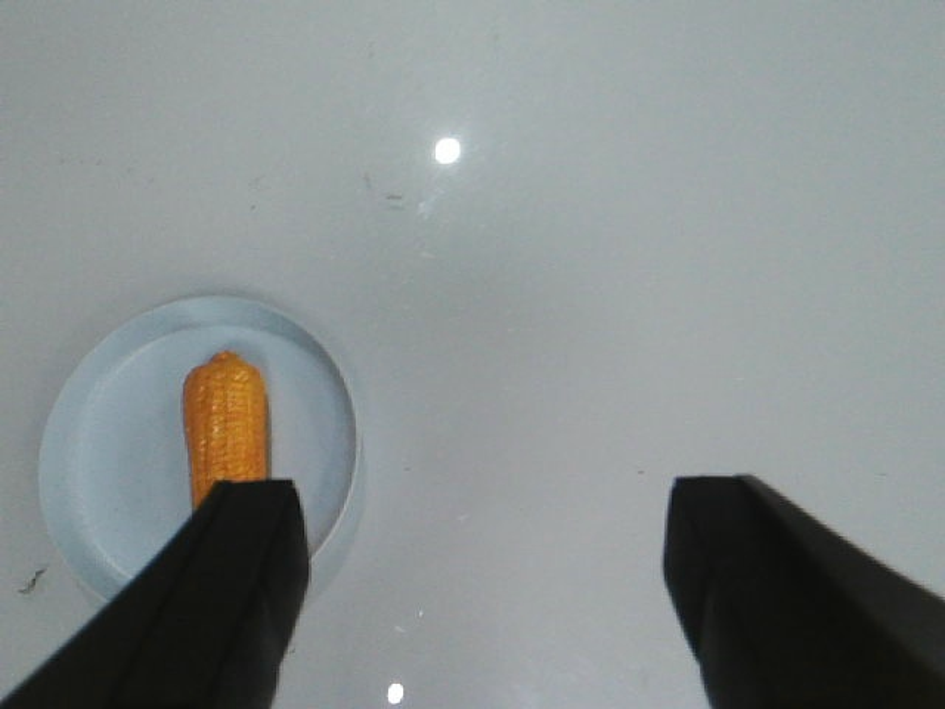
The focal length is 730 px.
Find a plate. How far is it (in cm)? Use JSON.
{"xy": [112, 451], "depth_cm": 44.1}
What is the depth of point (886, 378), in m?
0.450
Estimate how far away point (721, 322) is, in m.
0.458
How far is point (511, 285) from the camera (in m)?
0.465
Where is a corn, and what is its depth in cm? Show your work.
Location: (225, 392)
Edges: (185, 431), (265, 424)
Size in pixels = sqrt((265 - 185)^2 + (431 - 424)^2) = 80 px
Actual size: about 4.3 cm
Distance = focal length * actual size / size in pixels = 730 * 4.3 / 80 = 39.2 cm
